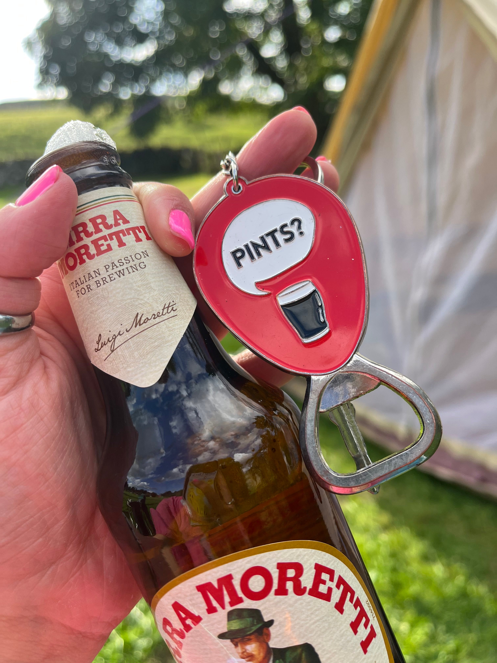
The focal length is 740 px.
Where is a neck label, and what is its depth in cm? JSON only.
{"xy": [122, 288], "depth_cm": 19.2}
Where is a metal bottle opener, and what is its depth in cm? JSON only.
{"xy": [305, 309], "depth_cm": 20.2}
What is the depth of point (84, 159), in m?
0.199
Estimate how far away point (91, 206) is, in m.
0.195
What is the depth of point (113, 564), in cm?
22.0
